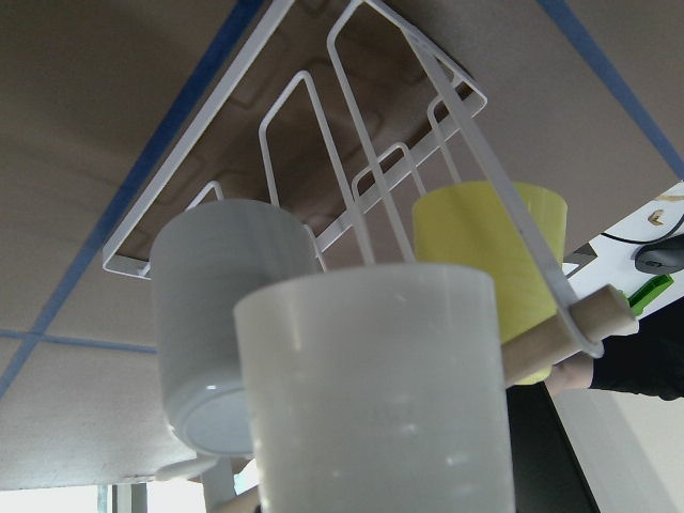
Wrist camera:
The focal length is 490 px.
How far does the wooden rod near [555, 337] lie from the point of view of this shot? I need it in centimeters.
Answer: 15.6 cm
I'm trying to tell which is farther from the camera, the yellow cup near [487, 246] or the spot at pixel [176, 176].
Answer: the spot at pixel [176, 176]
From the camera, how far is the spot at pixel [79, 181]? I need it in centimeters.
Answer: 27.4 cm
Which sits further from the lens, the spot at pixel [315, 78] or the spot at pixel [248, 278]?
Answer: the spot at pixel [315, 78]
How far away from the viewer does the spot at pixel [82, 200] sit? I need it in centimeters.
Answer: 28.6 cm
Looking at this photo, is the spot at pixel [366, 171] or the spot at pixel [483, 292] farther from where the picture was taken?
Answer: the spot at pixel [366, 171]
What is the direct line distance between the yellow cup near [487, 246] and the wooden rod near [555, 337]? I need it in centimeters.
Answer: 6.6 cm
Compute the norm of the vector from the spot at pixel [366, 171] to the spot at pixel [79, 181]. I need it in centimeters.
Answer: 16.5 cm
